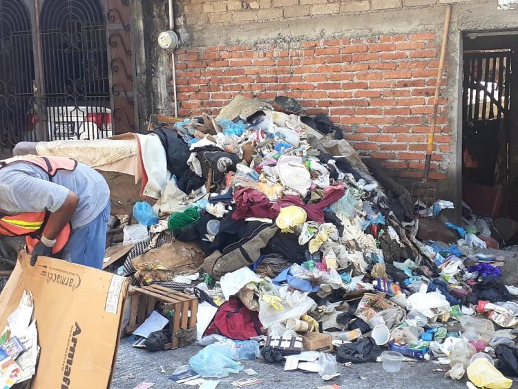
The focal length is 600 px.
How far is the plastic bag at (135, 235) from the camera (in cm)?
589.5
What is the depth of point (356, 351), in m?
4.184
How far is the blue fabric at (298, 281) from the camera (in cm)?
488.5
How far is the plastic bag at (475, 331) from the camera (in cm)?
450.0
